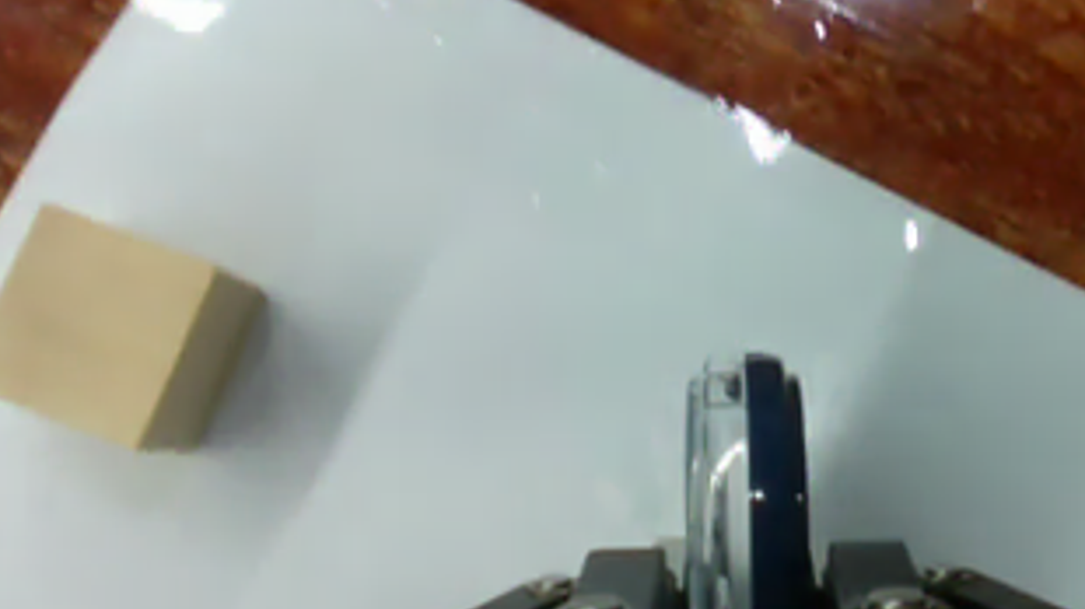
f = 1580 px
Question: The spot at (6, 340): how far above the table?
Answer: Around 3.0 cm.

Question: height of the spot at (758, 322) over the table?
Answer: Around 0.0 cm.

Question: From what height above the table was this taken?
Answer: Around 28.3 cm.

